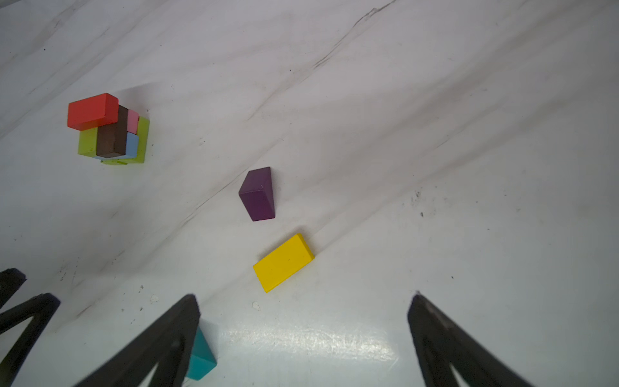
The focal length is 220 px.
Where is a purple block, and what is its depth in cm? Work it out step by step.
Pixel: (258, 194)
Endpoints: (253, 170), (259, 220)
Apparent size = √((259 - 253)² + (220 - 170)²) = 50 px
Physical size ≈ 5.6 cm
Distance = focal length · physical size / apparent size = 220 · 5.6 / 50 = 24.6 cm
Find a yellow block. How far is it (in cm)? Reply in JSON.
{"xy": [282, 262], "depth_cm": 22.7}
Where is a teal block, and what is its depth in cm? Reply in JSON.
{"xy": [201, 358], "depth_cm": 23.2}
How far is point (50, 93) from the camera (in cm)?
37.9
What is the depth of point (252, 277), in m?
0.25
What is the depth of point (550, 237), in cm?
19.0
